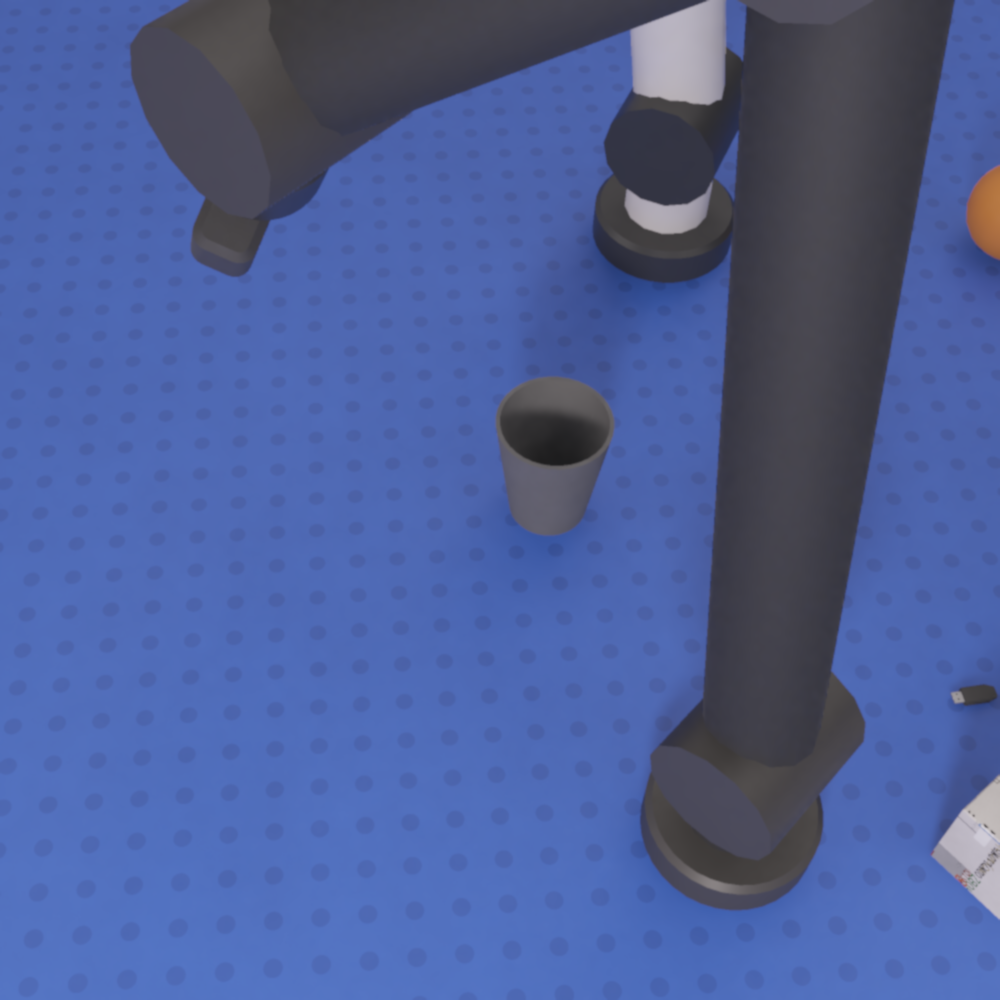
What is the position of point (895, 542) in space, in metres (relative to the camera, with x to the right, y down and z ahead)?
(0.281, 0.030, 1.000)

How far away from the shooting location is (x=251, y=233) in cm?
69.3

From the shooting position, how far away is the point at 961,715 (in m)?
0.921

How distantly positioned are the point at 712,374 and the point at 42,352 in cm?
51.7

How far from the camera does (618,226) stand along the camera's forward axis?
3.706ft

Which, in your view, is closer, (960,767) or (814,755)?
(814,755)

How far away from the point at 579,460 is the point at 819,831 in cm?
30.8

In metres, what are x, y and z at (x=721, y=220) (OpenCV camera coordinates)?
(0.179, -0.226, 1.137)

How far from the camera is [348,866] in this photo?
33.50 inches

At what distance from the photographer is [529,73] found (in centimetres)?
129.4

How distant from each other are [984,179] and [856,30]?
2.585ft

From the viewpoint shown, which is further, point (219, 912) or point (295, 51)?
point (219, 912)

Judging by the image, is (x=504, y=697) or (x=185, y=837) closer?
(x=185, y=837)

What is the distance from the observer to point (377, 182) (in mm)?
1204

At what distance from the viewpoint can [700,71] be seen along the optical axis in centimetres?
100.8

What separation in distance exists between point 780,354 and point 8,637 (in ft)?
2.029

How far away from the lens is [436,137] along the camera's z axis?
4.066ft
